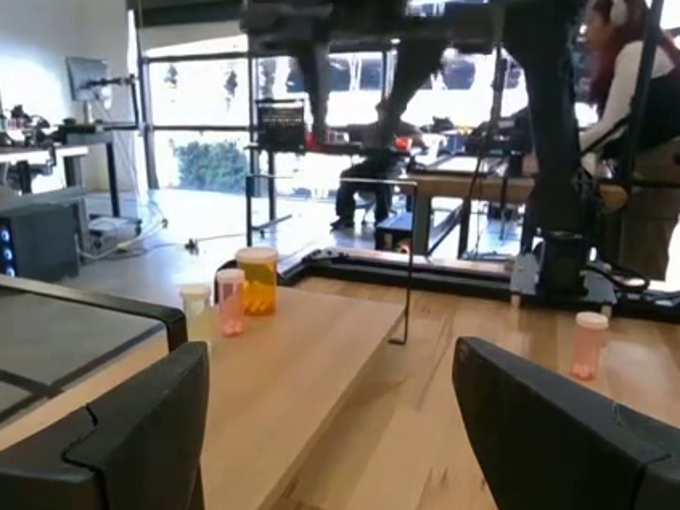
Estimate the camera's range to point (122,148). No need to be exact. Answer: 411 centimeters
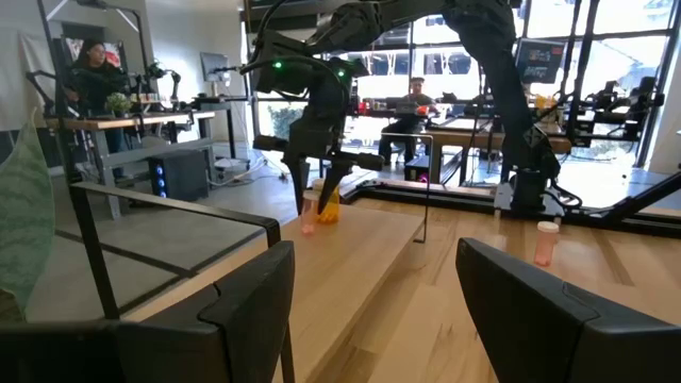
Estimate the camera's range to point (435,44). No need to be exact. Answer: 359 centimeters
